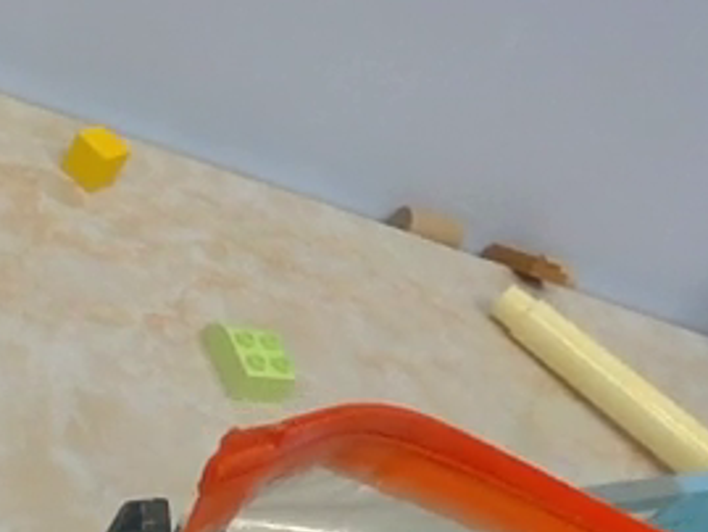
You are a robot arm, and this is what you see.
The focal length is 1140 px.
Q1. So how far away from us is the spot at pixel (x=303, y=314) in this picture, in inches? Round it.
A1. about 27 in

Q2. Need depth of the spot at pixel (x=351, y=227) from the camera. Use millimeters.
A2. about 802 mm

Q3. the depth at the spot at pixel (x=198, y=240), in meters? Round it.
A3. about 0.68 m

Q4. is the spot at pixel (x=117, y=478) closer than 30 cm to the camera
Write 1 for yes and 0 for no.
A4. 0

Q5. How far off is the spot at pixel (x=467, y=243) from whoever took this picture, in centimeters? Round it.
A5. about 90 cm

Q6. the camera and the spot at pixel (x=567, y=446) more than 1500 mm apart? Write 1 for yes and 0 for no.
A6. 0

